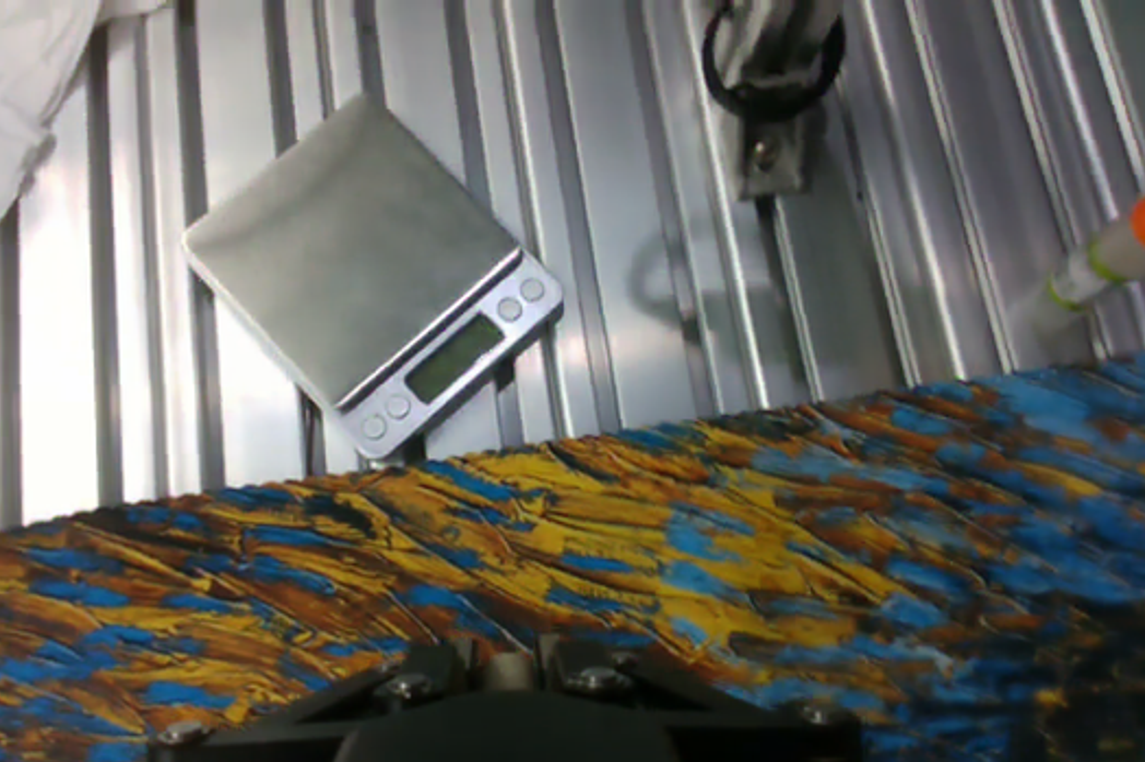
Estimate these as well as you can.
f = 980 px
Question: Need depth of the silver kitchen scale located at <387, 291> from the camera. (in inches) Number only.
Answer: 15.4

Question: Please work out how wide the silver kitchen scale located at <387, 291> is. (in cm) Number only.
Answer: 12.4

